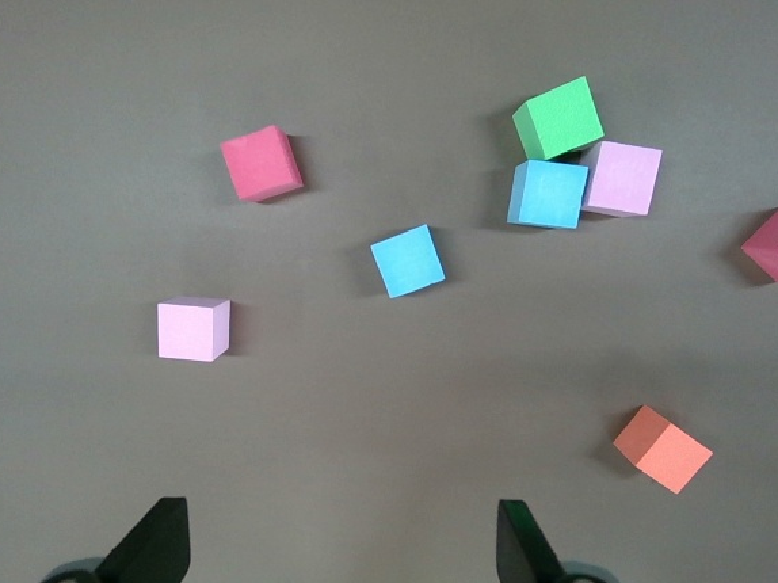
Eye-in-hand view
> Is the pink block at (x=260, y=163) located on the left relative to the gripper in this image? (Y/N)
Y
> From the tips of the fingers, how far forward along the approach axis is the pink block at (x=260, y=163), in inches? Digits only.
15.1
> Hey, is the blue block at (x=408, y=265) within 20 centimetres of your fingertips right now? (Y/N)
N
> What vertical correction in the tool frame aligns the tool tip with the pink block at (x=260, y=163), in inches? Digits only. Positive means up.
7.8
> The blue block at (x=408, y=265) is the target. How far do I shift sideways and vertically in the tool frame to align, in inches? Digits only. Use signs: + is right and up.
1.7, 3.8
